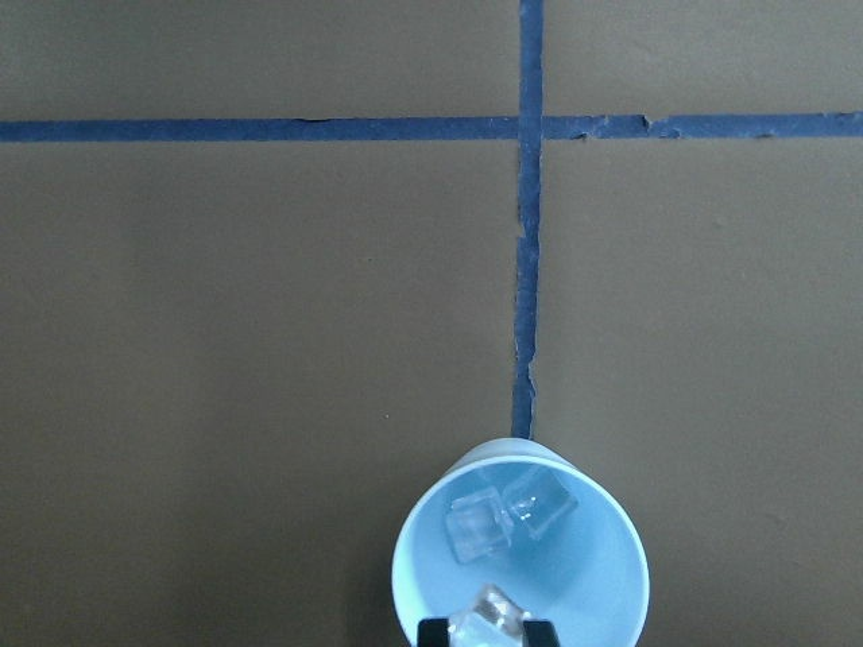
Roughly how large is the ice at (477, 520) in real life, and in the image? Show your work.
Actual size ≈ 2.5 cm
Endpoints: (469, 495), (489, 554)
Size in the image = √((489 − 469)² + (554 − 495)²) = 62 px
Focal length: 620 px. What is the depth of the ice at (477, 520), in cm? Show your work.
Depth = focal length × actual size / size in the image = 620 × 2.5 / 62 = 25.0 cm
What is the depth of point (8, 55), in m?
0.29
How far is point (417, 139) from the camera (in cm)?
27.2
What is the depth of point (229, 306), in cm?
28.1
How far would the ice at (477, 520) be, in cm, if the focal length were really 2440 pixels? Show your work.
Depth = focal length × actual size / size in the image = 2440 × 2.5 / 62 = 98.4 cm
